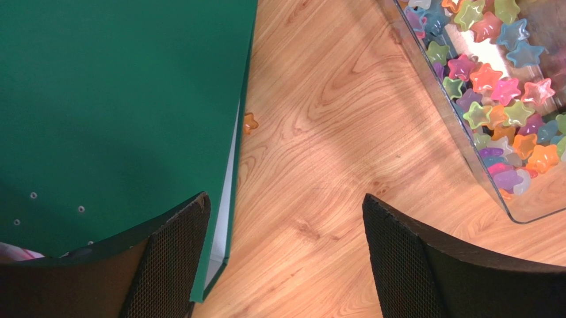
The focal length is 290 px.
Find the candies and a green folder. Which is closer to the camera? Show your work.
Candies: pixel (488, 76), depth ≈ 22.1 cm
Green folder: pixel (120, 99), depth ≈ 24.9 cm
Comparison: 22.1 < 24.9
Closer to the camera: candies
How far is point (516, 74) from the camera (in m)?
0.219
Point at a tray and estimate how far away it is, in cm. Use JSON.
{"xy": [468, 142], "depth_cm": 22.9}
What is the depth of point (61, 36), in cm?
24.8
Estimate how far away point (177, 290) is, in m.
0.105
